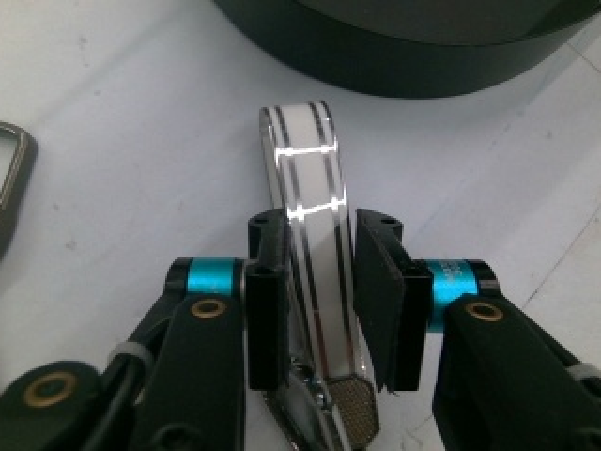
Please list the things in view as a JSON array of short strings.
["black gripper jaws with blue bands", "looped white and silver strap", "dark object with a curved rim", "grey rounded frame-like object", "pale surface"]
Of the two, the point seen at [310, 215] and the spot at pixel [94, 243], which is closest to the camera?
The point seen at [310, 215], by the look of it.
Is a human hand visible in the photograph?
No, none is visible.
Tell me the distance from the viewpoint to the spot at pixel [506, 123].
Maybe 12.9 cm.
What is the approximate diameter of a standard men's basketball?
A standard men's basketball is approximately 24 centimetres in diameter.
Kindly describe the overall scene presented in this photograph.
The photograph looks past two black gripper jaws with bright blue bands towards a looped white strap with shiny silver stripes, which lies between them on a pale surface. A dark object with a curved rim appears at the top, and part of a grey rounded frame-like object is visible at the left edge.
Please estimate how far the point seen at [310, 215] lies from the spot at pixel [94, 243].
~6.4 cm
